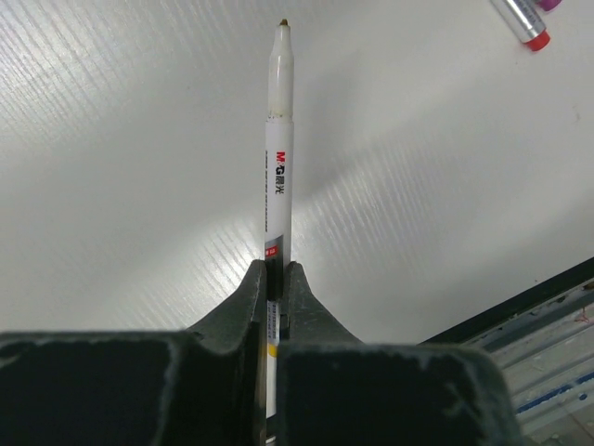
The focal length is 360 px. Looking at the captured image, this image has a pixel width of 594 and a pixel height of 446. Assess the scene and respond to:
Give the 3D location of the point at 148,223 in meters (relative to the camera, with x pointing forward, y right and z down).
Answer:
(0.186, -0.076, -0.001)

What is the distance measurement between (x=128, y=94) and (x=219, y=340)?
0.455ft

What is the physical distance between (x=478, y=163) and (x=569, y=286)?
12.7cm

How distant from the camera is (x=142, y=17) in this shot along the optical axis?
15.5 cm

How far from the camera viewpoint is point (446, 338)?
0.792 feet

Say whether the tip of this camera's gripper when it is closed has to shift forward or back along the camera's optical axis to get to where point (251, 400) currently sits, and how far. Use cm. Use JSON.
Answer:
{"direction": "back", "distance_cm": 8.6}

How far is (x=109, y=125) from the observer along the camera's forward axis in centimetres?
16.8

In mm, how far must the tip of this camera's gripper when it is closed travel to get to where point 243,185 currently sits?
61

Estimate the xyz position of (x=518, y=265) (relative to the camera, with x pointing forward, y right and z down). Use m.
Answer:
(0.228, 0.141, 0.025)

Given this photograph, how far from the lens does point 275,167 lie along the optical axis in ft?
0.413

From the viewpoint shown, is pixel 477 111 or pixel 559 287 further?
pixel 559 287

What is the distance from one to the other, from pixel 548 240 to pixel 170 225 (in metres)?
0.226

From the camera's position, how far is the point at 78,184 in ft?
0.574

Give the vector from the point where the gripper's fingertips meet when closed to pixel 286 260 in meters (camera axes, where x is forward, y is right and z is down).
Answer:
(-0.013, -0.005, -0.006)

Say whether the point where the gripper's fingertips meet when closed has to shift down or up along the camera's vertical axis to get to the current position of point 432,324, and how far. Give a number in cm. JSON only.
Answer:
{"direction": "down", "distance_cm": 4.6}

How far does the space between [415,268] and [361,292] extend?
0.116ft

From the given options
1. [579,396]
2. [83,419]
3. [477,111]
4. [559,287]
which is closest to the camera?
[83,419]

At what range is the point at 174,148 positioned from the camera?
0.576 ft

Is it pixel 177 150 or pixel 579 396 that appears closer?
pixel 177 150

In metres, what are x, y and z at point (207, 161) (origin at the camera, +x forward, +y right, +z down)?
(0.180, -0.044, -0.032)

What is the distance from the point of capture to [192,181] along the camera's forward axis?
182mm

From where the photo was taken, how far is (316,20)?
0.542ft

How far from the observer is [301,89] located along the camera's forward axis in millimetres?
174

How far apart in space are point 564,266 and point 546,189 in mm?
60

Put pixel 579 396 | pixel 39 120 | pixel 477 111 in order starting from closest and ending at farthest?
pixel 39 120, pixel 477 111, pixel 579 396

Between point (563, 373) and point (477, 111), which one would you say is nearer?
point (477, 111)

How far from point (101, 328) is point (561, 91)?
0.284m
